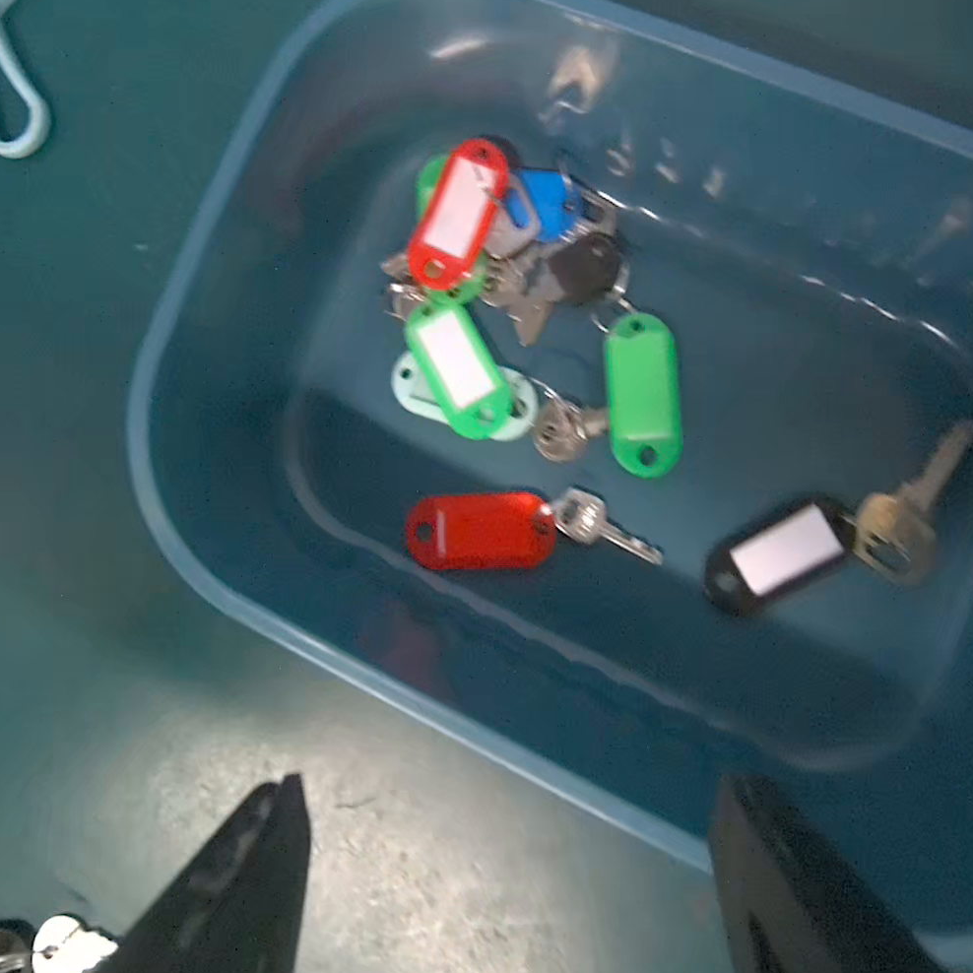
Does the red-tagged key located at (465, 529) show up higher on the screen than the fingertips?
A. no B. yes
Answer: B. yes
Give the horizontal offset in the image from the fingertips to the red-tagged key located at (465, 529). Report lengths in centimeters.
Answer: 1.4cm left.
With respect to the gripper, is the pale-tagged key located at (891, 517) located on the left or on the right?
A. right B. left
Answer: A. right
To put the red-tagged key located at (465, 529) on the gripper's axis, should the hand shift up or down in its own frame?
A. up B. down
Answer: B. down
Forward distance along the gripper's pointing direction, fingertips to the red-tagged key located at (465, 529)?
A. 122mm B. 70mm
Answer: A. 122mm
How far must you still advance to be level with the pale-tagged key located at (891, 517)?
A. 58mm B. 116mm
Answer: B. 116mm
